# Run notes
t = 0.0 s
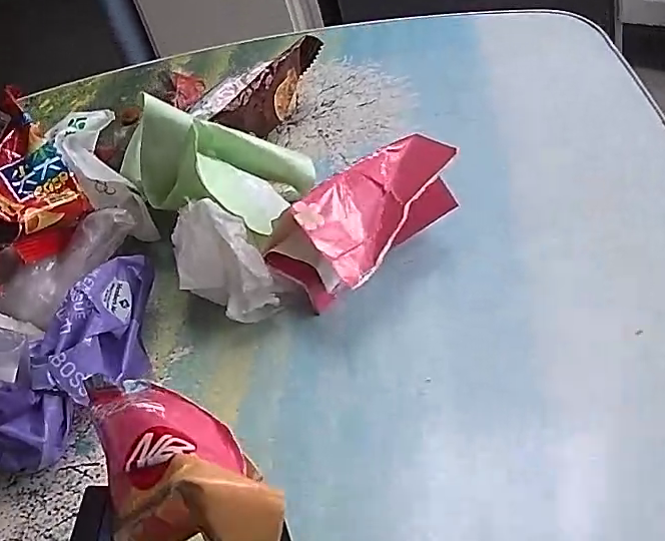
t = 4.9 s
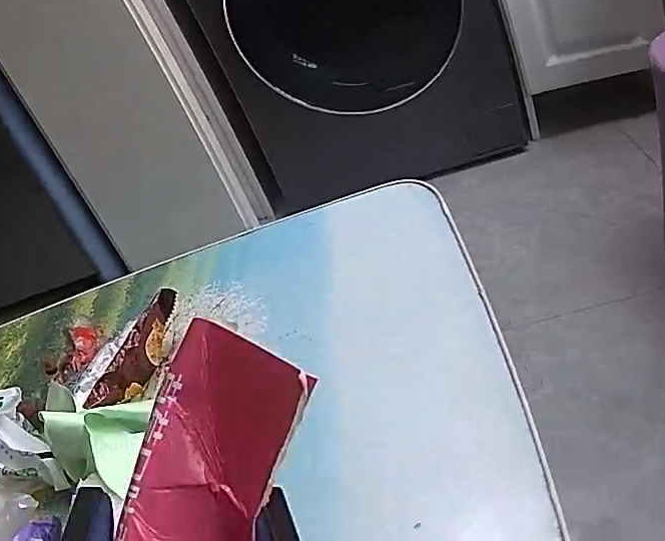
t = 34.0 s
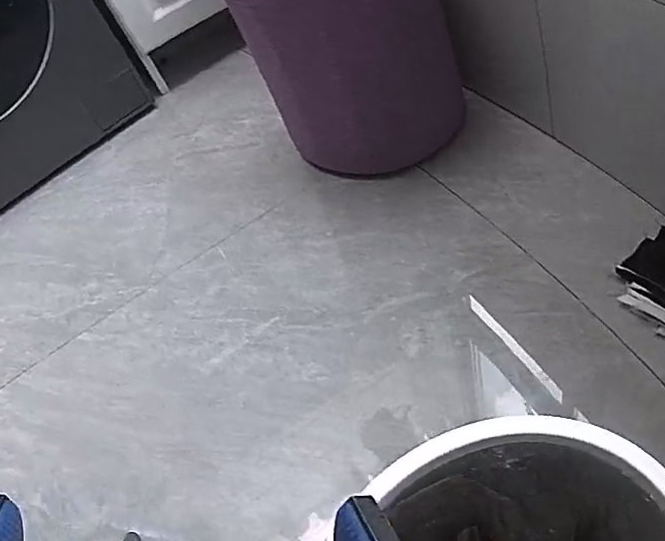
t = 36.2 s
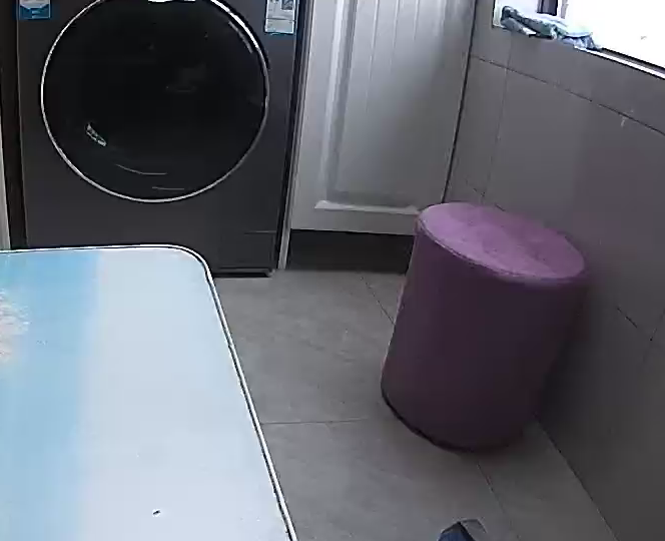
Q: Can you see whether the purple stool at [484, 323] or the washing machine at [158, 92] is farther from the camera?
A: the washing machine
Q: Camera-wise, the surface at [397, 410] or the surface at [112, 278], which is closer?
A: the surface at [112, 278]
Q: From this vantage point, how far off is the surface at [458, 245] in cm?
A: 97.0 cm
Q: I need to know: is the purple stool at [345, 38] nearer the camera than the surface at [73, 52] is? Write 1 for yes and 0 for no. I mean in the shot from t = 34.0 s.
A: 1
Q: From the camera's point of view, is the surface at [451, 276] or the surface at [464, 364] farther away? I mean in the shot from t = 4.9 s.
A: the surface at [451, 276]
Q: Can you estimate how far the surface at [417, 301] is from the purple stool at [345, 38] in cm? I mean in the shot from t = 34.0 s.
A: 35.1 cm
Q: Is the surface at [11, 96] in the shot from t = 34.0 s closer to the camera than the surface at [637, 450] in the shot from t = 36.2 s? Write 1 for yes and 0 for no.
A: 0
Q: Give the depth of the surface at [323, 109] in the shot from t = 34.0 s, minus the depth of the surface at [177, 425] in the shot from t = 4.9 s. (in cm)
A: 76.0 cm
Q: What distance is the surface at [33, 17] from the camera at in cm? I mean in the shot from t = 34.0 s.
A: 106.4 cm
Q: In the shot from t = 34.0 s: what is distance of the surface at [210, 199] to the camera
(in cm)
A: 104.7 cm
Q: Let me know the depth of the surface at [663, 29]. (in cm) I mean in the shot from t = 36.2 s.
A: 102.0 cm
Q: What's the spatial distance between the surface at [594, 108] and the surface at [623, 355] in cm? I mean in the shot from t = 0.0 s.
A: 15.8 cm
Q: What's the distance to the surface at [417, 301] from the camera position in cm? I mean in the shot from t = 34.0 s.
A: 78.6 cm
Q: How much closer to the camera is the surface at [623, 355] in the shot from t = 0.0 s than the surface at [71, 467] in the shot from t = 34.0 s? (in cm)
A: 56.0 cm
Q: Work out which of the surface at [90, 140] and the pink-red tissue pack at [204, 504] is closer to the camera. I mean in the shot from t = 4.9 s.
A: the pink-red tissue pack at [204, 504]
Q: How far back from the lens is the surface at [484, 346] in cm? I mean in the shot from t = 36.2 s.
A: 96.1 cm
